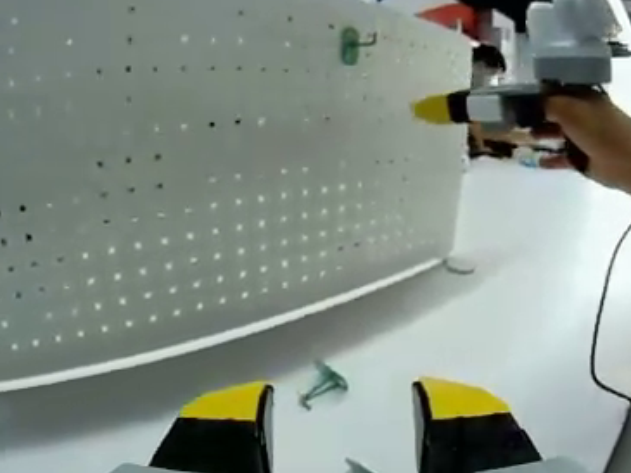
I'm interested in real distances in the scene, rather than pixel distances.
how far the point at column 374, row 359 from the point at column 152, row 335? 23 cm.
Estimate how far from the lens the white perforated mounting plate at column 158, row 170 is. 30 cm.
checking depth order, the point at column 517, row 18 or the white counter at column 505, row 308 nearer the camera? The white counter at column 505, row 308.
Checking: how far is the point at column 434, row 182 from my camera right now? 51 cm.
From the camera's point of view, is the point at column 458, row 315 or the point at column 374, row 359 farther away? The point at column 458, row 315.
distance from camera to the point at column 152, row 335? 34 cm.
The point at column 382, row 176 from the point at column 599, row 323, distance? 36 cm.
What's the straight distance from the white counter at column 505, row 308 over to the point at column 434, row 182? 21 cm.
